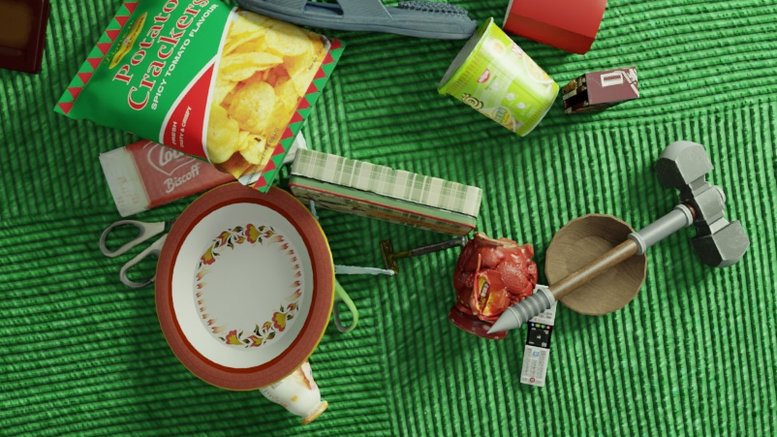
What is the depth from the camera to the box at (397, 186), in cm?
97.1
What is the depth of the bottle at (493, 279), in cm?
98.9
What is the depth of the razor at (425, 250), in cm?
100.3
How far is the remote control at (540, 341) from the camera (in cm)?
102.4
